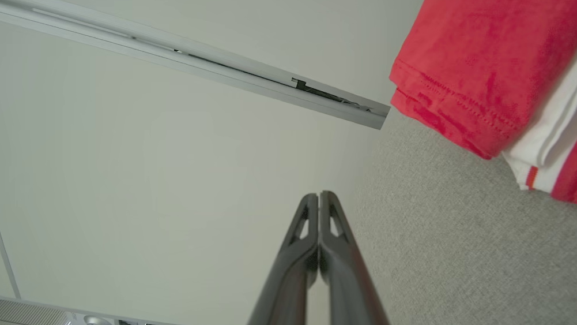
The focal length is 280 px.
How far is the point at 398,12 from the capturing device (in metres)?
0.593

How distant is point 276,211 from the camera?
0.816m

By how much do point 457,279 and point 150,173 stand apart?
2.530 feet

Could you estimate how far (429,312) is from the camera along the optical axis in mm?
192

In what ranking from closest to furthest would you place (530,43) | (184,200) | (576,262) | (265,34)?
(576,262) < (530,43) < (265,34) < (184,200)

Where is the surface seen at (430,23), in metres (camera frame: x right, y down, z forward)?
(0.106, -0.104, 0.206)

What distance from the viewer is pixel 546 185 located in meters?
0.136

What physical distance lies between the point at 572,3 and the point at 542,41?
2.0cm

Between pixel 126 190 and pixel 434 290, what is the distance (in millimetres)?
818

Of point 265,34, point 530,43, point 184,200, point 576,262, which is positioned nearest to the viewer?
point 576,262

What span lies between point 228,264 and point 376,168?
69.3 centimetres

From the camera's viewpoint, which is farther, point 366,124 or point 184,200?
point 184,200

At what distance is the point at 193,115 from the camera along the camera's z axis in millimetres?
716

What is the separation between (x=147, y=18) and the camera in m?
0.609

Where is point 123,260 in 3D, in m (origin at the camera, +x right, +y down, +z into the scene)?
(-0.508, 0.304, 0.910)

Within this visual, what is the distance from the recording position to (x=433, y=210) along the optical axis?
0.222m

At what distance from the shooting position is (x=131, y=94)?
682 millimetres

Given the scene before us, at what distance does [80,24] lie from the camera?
59.8 centimetres

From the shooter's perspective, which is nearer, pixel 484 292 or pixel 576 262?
pixel 576 262

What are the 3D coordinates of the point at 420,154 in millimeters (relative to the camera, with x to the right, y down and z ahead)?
(128, -8, 266)

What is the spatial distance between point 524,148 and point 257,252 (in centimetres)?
82.0

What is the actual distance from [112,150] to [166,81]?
0.228 meters

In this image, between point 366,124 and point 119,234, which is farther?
point 119,234
